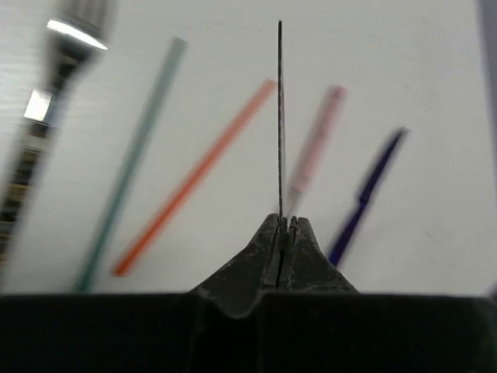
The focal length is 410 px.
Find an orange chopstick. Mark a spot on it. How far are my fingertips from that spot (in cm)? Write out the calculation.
Where the fingertips would meet: pixel (288, 226), depth ≈ 14.9 cm
Orange chopstick: pixel (264, 92), depth ≈ 33.4 cm
Forward = object depth - fingertip depth = 33.4 - 14.9 = 18.5 cm
Right of the fingertips ≈ -2.7 cm
Down from the fingertips ≈ -8.8 cm
Straight-line distance = sqrt(forward^2 + right^2 + down^2) = sqrt(18.5^2 + (-2.7)^2 + (-8.8)^2) = 20.7 cm
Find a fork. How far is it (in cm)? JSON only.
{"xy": [78, 29], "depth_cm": 24.0}
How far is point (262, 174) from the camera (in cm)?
33.2
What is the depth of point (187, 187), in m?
0.288
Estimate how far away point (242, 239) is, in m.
0.318
